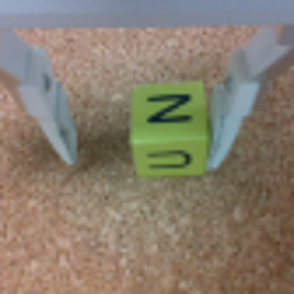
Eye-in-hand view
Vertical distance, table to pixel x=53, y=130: 1.3 inches.
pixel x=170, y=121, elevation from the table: 1.0 inches.
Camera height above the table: 6.7 inches.
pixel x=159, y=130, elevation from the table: 1.0 inches.
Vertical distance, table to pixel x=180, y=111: 1.1 inches.
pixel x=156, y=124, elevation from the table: 1.0 inches.
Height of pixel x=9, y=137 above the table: 0.0 inches.
